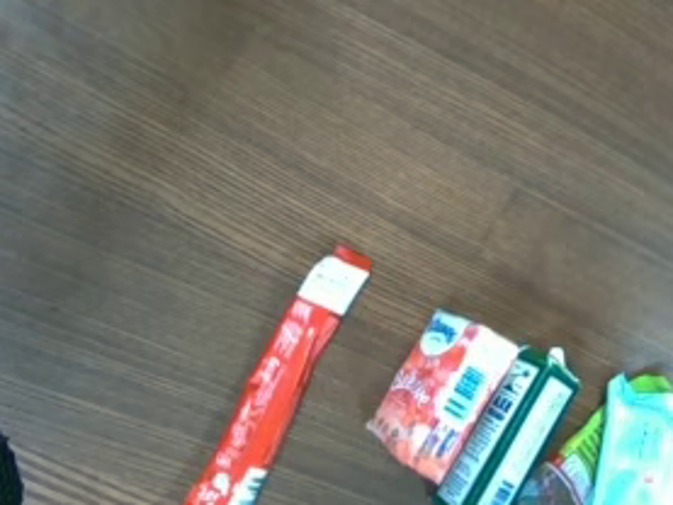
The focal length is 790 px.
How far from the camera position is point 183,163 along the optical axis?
383 millimetres

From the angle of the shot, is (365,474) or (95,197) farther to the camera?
(365,474)

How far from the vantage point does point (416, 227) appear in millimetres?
415

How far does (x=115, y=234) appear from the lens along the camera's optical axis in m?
0.38

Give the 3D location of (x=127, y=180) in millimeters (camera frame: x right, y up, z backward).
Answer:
(-96, 34, -377)

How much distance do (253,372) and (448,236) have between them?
4.80 inches

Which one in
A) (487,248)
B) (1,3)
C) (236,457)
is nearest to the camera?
(1,3)

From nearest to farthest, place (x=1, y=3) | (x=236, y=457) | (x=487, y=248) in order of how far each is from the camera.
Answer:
1. (x=1, y=3)
2. (x=236, y=457)
3. (x=487, y=248)

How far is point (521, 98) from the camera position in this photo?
0.42 meters

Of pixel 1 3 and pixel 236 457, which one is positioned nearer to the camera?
pixel 1 3

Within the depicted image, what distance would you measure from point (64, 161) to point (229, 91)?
8.2 centimetres

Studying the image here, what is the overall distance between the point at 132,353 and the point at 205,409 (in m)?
0.04

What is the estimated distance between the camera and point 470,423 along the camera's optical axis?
374mm

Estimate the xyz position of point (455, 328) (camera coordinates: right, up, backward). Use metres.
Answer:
(0.059, -0.037, -0.388)

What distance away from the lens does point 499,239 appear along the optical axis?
1.403ft

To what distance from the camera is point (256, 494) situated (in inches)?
15.66

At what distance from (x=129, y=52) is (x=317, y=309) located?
152mm

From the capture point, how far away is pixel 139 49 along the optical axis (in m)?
0.37

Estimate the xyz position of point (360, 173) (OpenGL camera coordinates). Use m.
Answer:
(0.013, 0.041, -0.405)

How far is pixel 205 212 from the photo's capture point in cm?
38.7

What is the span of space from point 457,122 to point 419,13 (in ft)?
0.20

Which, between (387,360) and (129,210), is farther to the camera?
(387,360)

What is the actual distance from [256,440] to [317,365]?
46 mm
